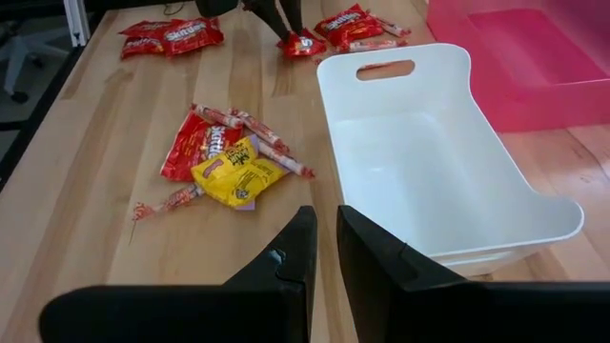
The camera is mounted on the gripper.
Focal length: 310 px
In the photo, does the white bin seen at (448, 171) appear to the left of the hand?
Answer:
no
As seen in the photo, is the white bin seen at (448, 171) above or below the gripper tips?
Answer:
above
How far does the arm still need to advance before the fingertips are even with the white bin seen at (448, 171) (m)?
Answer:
0.176
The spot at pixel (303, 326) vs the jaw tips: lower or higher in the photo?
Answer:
lower
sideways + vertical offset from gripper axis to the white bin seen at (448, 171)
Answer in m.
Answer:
right 0.125; down 0.048
